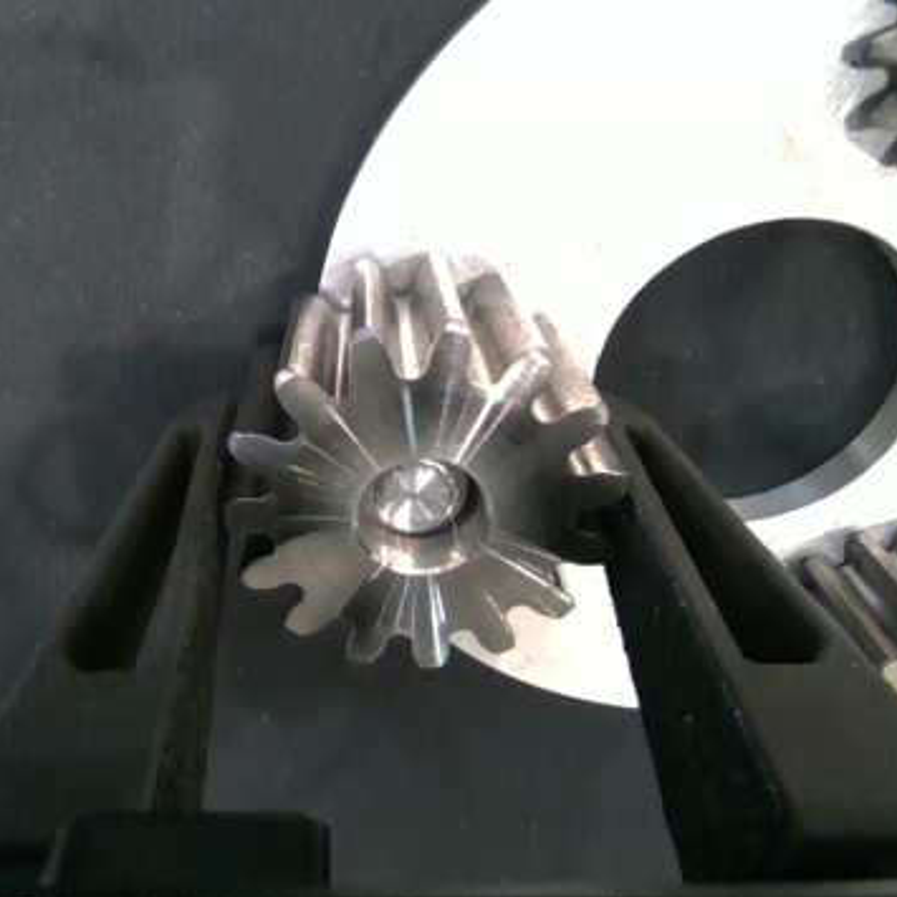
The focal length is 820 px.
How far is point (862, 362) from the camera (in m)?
0.129
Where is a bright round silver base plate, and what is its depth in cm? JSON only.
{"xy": [612, 130], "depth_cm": 10.9}
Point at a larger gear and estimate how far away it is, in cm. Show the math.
Location: (445, 468)
Endpoints: (352, 629), (507, 289)
Size in the image = sqrt((507 - 352)**2 + (629 - 289)**2) = 374 px
Real size ~ 5.0 cm
Distance = focal length * real size / size in the image = 820 * 5.0 / 374 = 11.0 cm
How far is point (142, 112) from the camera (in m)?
0.119
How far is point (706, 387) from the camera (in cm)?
13.3
